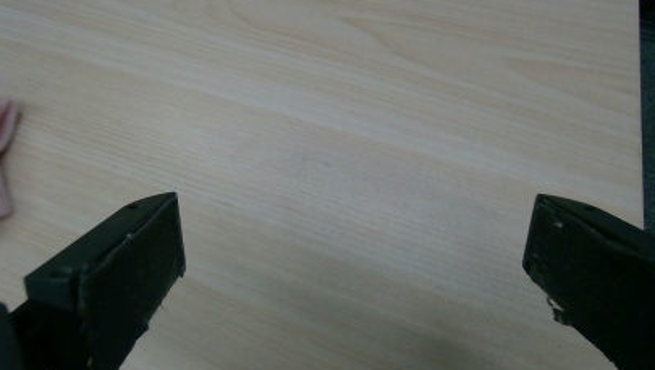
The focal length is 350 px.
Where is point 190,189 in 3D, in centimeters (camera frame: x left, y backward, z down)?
(5.9, -15.0, 0.2)

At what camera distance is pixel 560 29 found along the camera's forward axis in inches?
7.18

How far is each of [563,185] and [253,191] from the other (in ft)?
0.422

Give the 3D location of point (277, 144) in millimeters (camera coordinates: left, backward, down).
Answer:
(23, -159, -18)

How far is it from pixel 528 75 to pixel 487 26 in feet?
0.119

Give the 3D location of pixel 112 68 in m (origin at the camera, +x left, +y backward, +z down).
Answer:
(0.115, -0.183, -0.062)

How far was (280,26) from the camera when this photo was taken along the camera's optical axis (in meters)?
0.191

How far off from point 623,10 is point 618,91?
0.187ft

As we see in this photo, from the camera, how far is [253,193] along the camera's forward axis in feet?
0.489

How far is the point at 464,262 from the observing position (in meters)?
0.133

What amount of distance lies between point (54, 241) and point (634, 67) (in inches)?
10.79

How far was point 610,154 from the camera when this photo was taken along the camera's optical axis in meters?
0.150

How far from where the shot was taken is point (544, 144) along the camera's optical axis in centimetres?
15.4

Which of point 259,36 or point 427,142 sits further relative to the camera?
point 259,36

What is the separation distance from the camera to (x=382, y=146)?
0.513 ft

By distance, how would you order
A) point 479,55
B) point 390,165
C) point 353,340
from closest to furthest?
point 353,340, point 390,165, point 479,55

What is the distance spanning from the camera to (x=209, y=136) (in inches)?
6.38

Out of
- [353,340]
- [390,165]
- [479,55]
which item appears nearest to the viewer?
[353,340]

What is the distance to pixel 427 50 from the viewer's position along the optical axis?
0.180 metres

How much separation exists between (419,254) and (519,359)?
47mm

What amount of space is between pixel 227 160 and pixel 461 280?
0.354ft

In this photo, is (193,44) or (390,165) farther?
(193,44)

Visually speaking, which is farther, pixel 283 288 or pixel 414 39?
pixel 414 39
